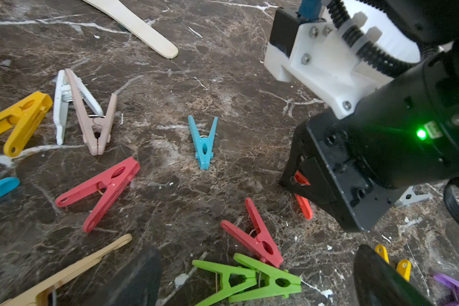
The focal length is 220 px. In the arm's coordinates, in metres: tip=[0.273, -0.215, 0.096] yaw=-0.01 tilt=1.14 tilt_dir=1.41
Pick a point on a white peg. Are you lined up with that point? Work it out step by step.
White peg: at (59, 105)
Spot straight below the gripper: (222, 277)
Gap right in the image ≈ -0.153 m
Gap up in the image ≈ 0.115 m
Image right, in the arm's axes = (cos(yaw), sin(yaw)) = (cos(-0.01), sin(-0.01)) = (1.000, -0.010)
Image up, in the arm's axes = (-sin(yaw), cos(yaw)) = (0.010, 1.000)
Move = gap right · image right + gap up · image up = -0.153 · (1.000, -0.010) + 0.115 · (0.010, 1.000) = (-0.152, 0.117) m
Target = tip + move = (0.273, -0.215) + (-0.152, 0.117) = (0.121, -0.098) m
Distance to move = √((-0.152)² + 0.117²) = 0.192 m
Lined up (within 0.02 m)? 0.192 ≥ 0.02, so no
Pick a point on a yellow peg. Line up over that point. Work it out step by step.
Yellow peg: at (11, 121)
Spot straight below the gripper: (222, 277)
Gap right in the image ≈ -0.180 m
Gap up in the image ≈ 0.097 m
Image right, in the arm's axes = (cos(yaw), sin(yaw)) = (cos(-0.01), sin(-0.01)) = (1.000, -0.010)
Image up, in the arm's axes = (-sin(yaw), cos(yaw)) = (0.010, 1.000)
Move = gap right · image right + gap up · image up = -0.180 · (1.000, -0.010) + 0.097 · (0.010, 1.000) = (-0.179, 0.099) m
Target = tip + move = (0.273, -0.215) + (-0.179, 0.099) = (0.094, -0.116) m
Distance to move = √((-0.179)² + 0.099²) = 0.205 m
Lined up before the move (within 0.02 m)? 0.205 ≥ 0.02, so no
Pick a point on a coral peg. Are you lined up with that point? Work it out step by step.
Coral peg: at (116, 183)
Spot straight below the gripper: (222, 277)
Gap right in the image ≈ -0.089 m
Gap up in the image ≈ 0.056 m
Image right, in the arm's axes = (cos(yaw), sin(yaw)) = (cos(-0.01), sin(-0.01)) = (1.000, -0.010)
Image up, in the arm's axes = (-sin(yaw), cos(yaw)) = (0.010, 1.000)
Move = gap right · image right + gap up · image up = -0.089 · (1.000, -0.010) + 0.056 · (0.010, 1.000) = (-0.088, 0.057) m
Target = tip + move = (0.273, -0.215) + (-0.088, 0.057) = (0.185, -0.158) m
Distance to move = √((-0.088)² + 0.057²) = 0.105 m
Lined up (within 0.02 m)? 0.105 ≥ 0.02, so no
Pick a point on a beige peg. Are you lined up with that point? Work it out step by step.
Beige peg: at (94, 118)
Spot straight below the gripper: (222, 277)
Gap right in the image ≈ -0.121 m
Gap up in the image ≈ 0.106 m
Image right, in the arm's axes = (cos(yaw), sin(yaw)) = (cos(-0.01), sin(-0.01)) = (1.000, -0.010)
Image up, in the arm's axes = (-sin(yaw), cos(yaw)) = (0.010, 1.000)
Move = gap right · image right + gap up · image up = -0.121 · (1.000, -0.010) + 0.106 · (0.010, 1.000) = (-0.120, 0.107) m
Target = tip + move = (0.273, -0.215) + (-0.120, 0.107) = (0.153, -0.108) m
Distance to move = √((-0.120)² + 0.107²) = 0.161 m
Lined up (within 0.02 m)? 0.161 ≥ 0.02, so no
